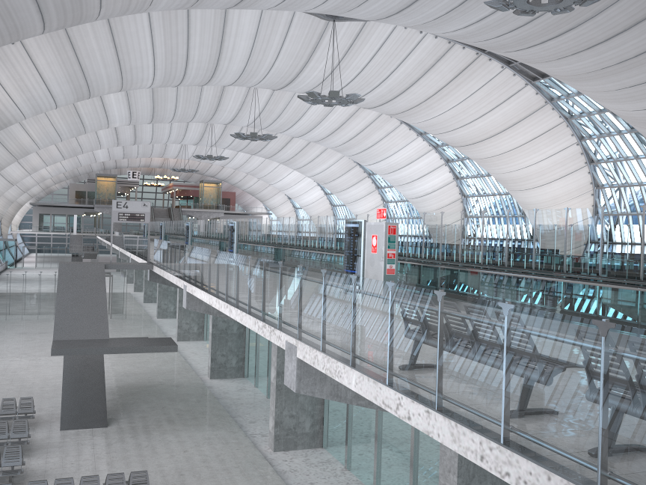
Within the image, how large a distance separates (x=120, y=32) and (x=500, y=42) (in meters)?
20.7

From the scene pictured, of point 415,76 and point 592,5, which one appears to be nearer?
point 592,5

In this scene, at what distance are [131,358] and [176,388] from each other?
6712 millimetres

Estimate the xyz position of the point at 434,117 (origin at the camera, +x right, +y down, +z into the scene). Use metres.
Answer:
(8.44, -9.46, 49.85)

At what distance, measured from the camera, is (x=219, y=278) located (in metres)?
14.7

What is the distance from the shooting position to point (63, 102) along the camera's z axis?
1644 inches

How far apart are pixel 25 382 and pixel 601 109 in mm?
38213

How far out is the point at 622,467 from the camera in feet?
12.7

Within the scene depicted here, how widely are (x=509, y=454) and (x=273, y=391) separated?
51.9ft

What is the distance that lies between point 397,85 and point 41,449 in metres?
34.4

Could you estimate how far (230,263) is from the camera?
1365 centimetres

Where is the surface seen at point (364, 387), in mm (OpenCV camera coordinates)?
(457, 1592, 7323)

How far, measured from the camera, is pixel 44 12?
77.6 ft

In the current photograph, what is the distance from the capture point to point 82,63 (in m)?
38.1

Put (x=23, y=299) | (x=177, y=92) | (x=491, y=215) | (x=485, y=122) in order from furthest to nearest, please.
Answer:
(x=177, y=92) > (x=485, y=122) > (x=23, y=299) > (x=491, y=215)

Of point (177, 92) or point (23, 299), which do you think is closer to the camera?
point (23, 299)

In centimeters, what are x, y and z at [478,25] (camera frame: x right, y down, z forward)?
(752, -1045, 3177)

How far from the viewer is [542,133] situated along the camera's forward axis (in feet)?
160

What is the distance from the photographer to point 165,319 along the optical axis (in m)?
47.5

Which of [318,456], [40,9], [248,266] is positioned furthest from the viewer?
[40,9]

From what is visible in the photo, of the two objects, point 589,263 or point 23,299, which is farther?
point 23,299

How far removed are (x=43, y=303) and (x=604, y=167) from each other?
4118 cm

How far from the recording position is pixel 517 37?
3239 cm
